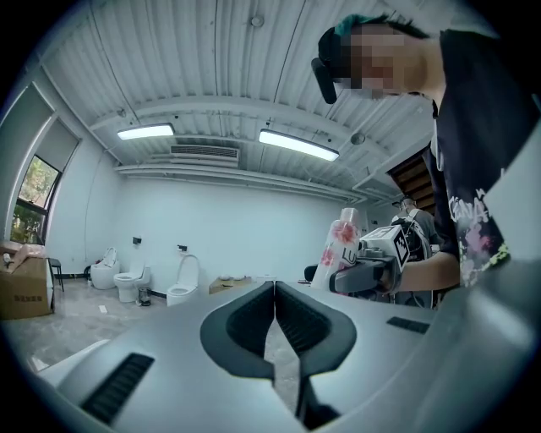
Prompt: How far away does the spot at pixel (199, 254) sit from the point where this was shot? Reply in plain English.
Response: Looks like 2.38 m.

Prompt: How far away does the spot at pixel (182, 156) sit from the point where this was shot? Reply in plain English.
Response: Looks like 2.02 m.

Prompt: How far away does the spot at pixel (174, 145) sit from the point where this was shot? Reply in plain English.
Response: Looks like 1.85 m.

